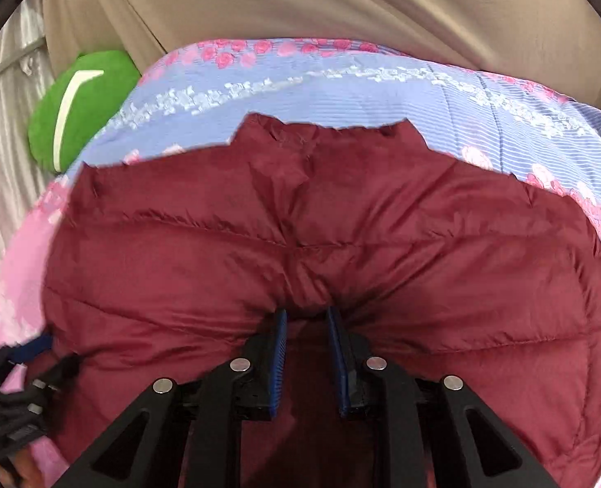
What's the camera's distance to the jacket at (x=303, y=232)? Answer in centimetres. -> 13.3 centimetres
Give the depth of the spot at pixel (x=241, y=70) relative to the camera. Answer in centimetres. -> 38.3 centimetres
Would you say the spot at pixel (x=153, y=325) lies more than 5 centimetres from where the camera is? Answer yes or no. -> yes
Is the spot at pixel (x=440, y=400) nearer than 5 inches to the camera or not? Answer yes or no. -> yes
